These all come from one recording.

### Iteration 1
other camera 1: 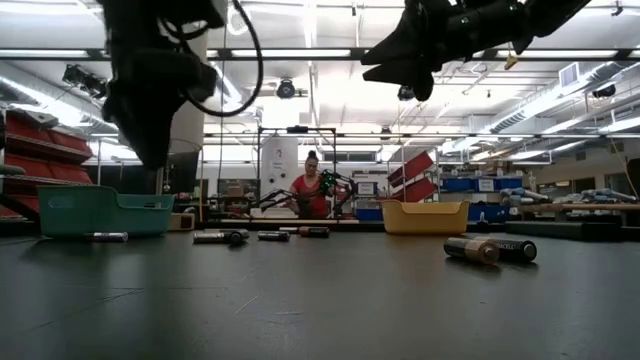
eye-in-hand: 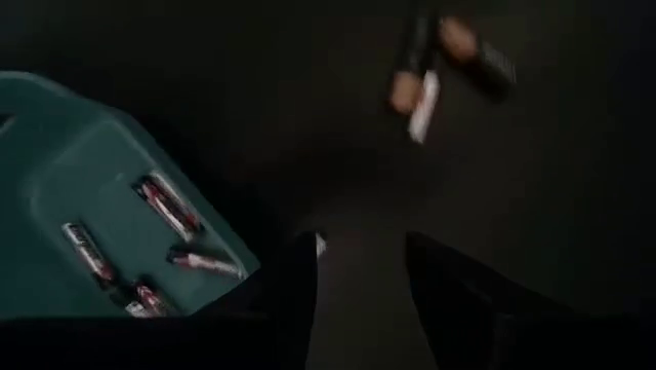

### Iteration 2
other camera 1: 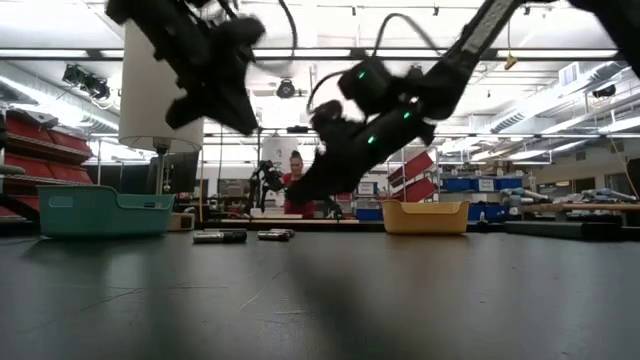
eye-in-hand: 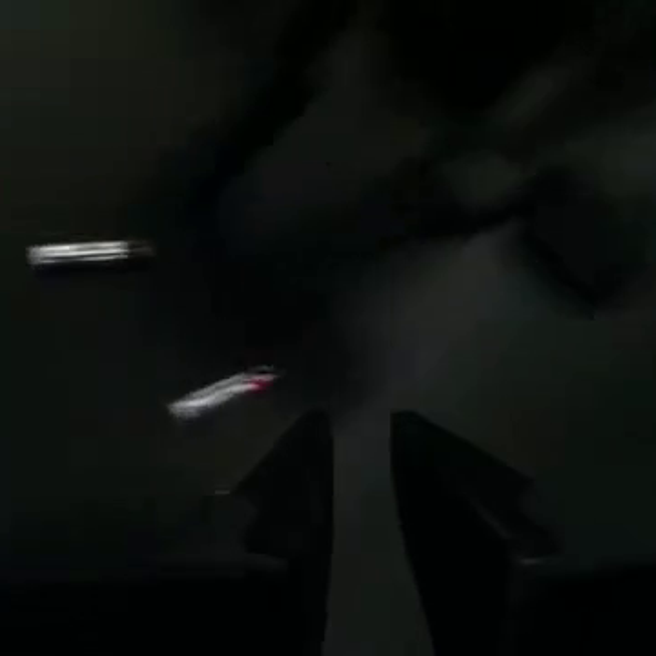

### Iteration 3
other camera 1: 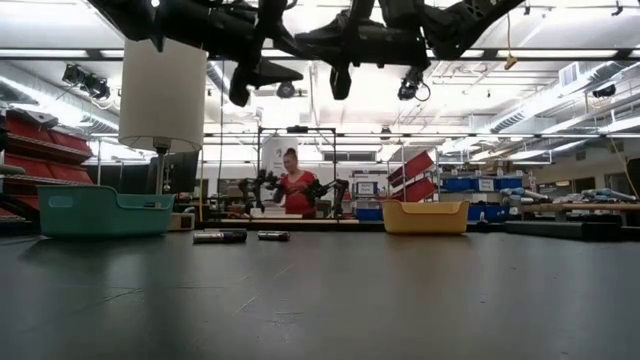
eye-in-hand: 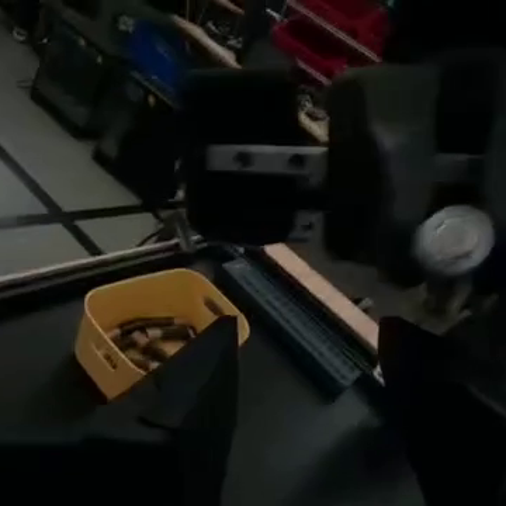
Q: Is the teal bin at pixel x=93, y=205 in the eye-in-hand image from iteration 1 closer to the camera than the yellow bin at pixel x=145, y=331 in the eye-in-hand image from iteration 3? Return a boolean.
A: true
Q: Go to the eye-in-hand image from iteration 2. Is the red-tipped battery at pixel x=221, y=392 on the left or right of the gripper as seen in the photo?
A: left
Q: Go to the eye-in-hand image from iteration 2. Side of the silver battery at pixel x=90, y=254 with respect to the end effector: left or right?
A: left
